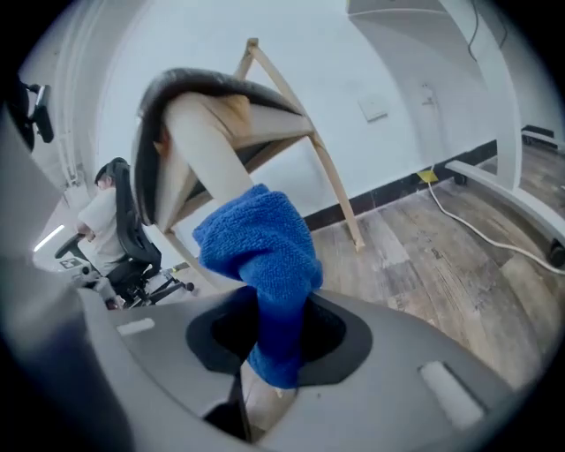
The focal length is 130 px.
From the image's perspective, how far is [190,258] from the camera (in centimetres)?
31.5

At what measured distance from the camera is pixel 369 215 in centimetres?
48.3

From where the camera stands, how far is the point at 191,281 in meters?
0.934

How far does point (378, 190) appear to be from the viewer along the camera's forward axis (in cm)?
46.0

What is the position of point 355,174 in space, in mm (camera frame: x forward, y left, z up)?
(461, -283, 183)

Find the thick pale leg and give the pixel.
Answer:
(205, 160)

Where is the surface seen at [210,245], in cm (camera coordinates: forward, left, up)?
(7.1, 4.1, -1.4)

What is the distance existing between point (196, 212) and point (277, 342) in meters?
0.925

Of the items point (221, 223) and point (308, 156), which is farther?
point (308, 156)

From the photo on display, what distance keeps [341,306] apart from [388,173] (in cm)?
57.8

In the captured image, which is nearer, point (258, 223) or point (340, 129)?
point (258, 223)

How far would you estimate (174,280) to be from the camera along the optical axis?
943mm

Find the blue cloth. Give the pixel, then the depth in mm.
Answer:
[262,255], 73 mm

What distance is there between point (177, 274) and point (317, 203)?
5.723 ft

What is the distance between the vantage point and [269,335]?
0.249 feet

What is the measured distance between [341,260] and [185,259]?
1.503ft

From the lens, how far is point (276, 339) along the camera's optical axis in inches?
2.97

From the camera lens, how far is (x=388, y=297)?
22.7cm
